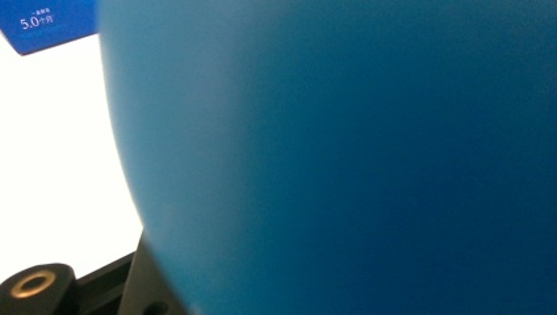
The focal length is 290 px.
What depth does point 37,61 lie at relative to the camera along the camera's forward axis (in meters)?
0.328

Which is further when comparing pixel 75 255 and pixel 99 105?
pixel 99 105

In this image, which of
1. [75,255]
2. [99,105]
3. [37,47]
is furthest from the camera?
[37,47]

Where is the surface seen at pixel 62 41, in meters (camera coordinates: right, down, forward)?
(-0.269, -0.145, 0.354)

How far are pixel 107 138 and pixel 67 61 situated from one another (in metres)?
0.165

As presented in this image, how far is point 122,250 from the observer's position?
171mm

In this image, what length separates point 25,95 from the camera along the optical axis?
0.282 metres

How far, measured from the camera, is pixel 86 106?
0.268 metres

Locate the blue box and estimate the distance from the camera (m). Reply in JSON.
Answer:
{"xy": [50, 22], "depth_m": 0.336}

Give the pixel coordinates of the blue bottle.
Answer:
[342, 158]

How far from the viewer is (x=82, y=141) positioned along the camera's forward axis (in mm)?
236

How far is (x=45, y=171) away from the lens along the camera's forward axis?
214 millimetres

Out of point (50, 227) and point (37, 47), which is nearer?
point (50, 227)

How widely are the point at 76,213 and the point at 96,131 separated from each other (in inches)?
3.29

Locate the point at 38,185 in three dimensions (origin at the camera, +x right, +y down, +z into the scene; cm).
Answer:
(-17.2, 2.1, 20.4)

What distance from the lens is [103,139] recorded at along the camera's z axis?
0.777ft

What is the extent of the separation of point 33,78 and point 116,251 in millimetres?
254

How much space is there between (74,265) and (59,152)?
108 millimetres

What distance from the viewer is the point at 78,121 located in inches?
9.96
